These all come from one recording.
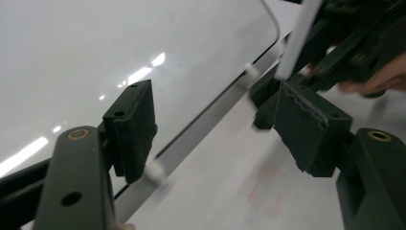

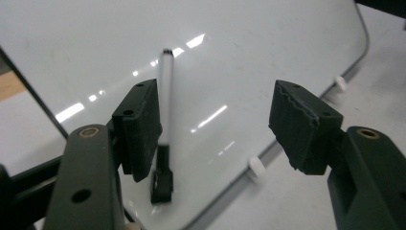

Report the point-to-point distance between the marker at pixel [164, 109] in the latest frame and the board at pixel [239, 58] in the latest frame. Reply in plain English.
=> The marker at pixel [164, 109] in the latest frame and the board at pixel [239, 58] in the latest frame sit about 93 millimetres from each other.
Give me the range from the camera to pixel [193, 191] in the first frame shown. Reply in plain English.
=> The photo places pixel [193, 191] in the first frame shown at a depth of 200 millimetres.
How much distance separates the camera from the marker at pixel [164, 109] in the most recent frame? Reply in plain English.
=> The camera sees the marker at pixel [164, 109] in the most recent frame at a depth of 169 millimetres.
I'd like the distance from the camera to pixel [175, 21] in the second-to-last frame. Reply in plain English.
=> From where the picture was taken, pixel [175, 21] in the second-to-last frame is about 228 millimetres away.
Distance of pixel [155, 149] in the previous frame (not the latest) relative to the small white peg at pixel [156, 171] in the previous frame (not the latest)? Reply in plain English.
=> The segment joining the small white peg at pixel [156, 171] in the previous frame (not the latest) and pixel [155, 149] in the previous frame (not the latest) has a length of 20 millimetres.
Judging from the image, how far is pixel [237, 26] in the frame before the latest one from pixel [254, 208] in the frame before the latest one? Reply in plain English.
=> The distance separating pixel [237, 26] in the frame before the latest one and pixel [254, 208] in the frame before the latest one is roughly 222 millimetres.
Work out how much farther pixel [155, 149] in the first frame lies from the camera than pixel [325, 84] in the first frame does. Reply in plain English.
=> From the camera, pixel [155, 149] in the first frame is more distant than pixel [325, 84] in the first frame by 40 millimetres.
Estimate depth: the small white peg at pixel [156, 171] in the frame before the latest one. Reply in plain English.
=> From the lens, the small white peg at pixel [156, 171] in the frame before the latest one is about 182 millimetres away.
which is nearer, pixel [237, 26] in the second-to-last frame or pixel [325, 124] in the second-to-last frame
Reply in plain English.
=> The nearer to the camera, of pixel [237, 26] in the second-to-last frame and pixel [325, 124] in the second-to-last frame, is pixel [325, 124] in the second-to-last frame.
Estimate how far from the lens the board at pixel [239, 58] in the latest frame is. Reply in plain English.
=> Judging by eye, the board at pixel [239, 58] in the latest frame is 206 millimetres from the camera.
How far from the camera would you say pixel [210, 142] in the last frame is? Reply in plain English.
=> Pixel [210, 142] in the last frame appears at a camera distance of 187 millimetres.
